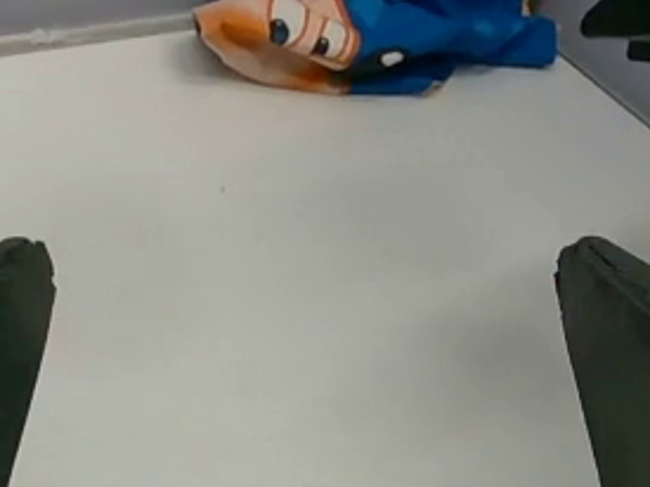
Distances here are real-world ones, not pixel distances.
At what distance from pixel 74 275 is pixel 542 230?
1.186 ft

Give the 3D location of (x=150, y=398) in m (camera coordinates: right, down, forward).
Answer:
(-0.097, 0.085, 0.527)

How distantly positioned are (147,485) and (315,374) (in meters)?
0.12

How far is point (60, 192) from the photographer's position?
62.2 centimetres

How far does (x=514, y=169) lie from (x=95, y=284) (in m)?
0.38

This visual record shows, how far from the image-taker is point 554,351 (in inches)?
25.05

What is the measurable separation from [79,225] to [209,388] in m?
0.15

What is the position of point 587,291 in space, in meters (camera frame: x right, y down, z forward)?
(0.039, 0.007, 0.137)

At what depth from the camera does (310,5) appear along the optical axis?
75.6cm

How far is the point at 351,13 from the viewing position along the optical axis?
76.9 centimetres

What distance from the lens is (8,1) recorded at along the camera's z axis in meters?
0.72

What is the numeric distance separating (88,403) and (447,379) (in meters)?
0.22

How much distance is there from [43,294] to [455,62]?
29.87 inches

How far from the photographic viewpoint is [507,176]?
771mm

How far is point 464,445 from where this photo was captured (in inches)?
22.00

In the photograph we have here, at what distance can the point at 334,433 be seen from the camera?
0.54m

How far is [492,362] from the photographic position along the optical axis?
2.015 feet

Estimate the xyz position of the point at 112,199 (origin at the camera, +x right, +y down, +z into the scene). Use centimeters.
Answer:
(-14.4, -3.1, 62.9)
